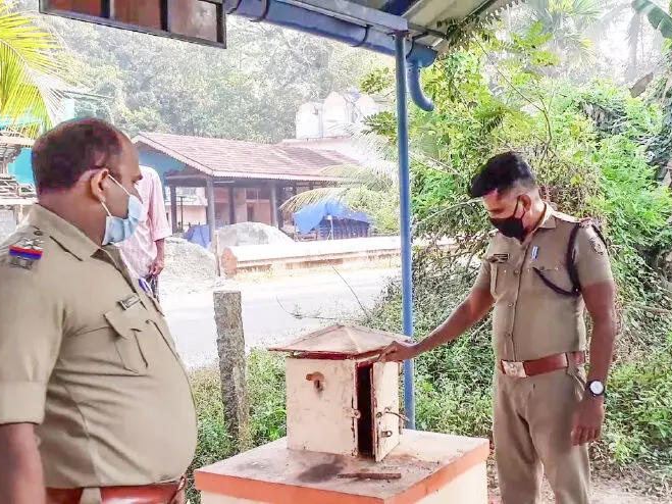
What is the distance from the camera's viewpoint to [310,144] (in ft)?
66.0

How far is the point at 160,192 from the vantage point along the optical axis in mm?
4075

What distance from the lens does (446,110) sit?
20.5ft

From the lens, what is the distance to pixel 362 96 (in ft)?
69.3

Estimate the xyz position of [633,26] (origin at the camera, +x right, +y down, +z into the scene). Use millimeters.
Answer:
(11715, -8889, 26391)

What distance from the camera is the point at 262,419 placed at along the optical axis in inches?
224

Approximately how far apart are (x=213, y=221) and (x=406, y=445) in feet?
36.9

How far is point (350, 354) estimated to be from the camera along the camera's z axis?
249 cm

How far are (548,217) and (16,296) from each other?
82.2 inches

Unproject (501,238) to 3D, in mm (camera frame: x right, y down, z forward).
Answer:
(725, -60, 2964)

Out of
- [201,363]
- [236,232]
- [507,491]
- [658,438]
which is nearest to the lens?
[507,491]

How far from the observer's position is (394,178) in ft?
32.4

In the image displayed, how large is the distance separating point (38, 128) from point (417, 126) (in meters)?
3.36

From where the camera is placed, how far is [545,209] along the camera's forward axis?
9.35ft

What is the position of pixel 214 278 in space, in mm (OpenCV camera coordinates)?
(-2334, 501, 13242)

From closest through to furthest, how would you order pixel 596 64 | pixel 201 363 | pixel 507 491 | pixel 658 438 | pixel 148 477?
pixel 148 477, pixel 507 491, pixel 658 438, pixel 201 363, pixel 596 64

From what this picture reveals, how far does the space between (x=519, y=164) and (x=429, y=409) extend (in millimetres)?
3571

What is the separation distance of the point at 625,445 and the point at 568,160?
8.24 feet

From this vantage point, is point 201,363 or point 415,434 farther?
point 201,363

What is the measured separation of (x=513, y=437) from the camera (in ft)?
9.24

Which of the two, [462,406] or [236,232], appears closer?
[462,406]

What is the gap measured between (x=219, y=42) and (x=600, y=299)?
6.03 ft

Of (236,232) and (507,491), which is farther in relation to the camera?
(236,232)
